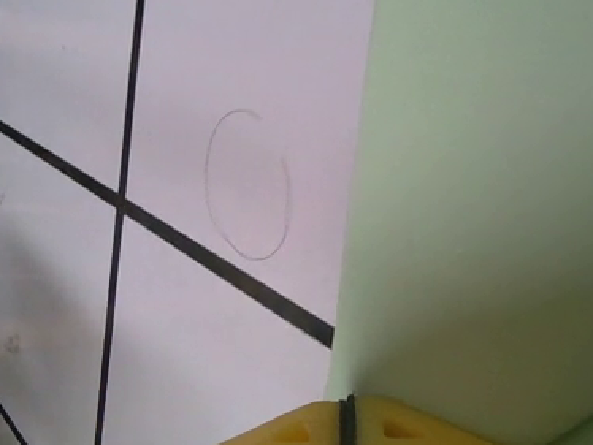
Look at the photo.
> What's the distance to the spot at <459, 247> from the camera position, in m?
About 0.078 m.
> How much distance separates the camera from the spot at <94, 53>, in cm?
16.0 cm.
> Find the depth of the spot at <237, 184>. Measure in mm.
Its depth is about 118 mm.
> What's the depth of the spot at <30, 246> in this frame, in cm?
20.1 cm from the camera.
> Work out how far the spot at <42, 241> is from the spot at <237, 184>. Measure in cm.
It's about 10.1 cm.
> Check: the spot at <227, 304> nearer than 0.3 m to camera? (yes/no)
Yes.
